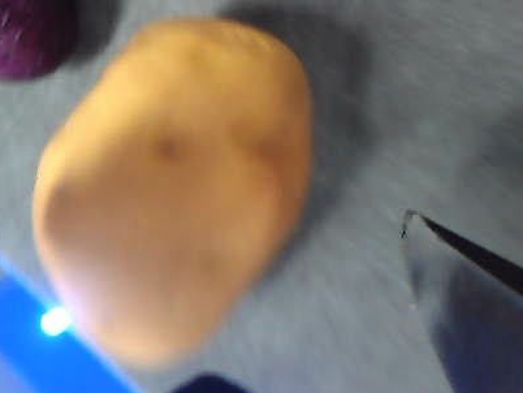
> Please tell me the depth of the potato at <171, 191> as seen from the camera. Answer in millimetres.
approx. 130 mm
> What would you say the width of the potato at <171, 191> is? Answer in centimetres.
approx. 6.0 cm
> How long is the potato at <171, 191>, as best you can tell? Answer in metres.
approx. 0.084 m
